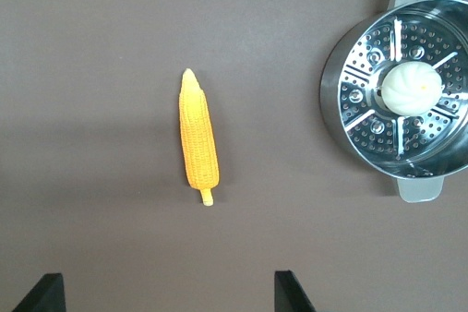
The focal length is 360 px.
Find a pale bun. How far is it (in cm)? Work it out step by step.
Position in the image: (413, 88)
Edges: (392, 69), (431, 108)
Size in the image = √((431 − 392)² + (108 − 69)²) = 55 px
True size ≈ 7.8 cm
Distance from the camera = focal length × true size / size in the image = 360 × 7.8 / 55 = 51.1 cm
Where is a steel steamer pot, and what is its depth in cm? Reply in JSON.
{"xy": [339, 94], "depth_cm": 47.4}
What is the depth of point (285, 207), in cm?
58.1
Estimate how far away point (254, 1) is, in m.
0.524
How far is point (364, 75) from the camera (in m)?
0.539
